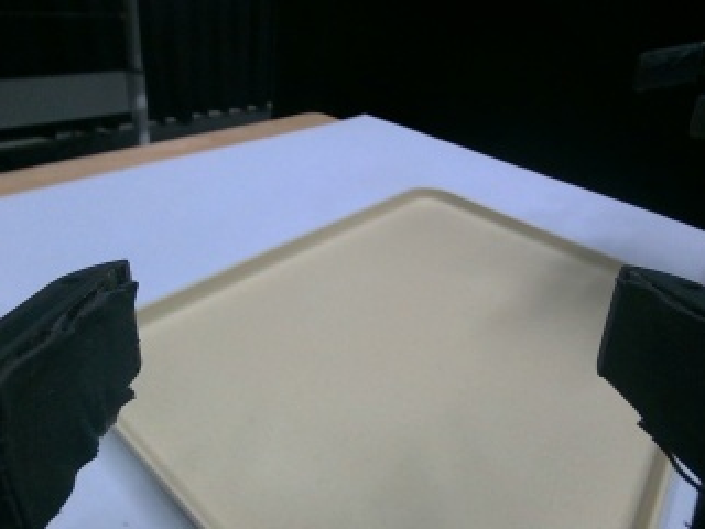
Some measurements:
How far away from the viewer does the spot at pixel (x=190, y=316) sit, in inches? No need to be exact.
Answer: 12 in or so.
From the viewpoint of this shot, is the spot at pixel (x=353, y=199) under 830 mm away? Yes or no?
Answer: yes
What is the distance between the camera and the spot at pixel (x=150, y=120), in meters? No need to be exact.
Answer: Maybe 2.30 m.
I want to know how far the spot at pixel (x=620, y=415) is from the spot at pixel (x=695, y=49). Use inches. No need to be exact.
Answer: Close to 10 in.
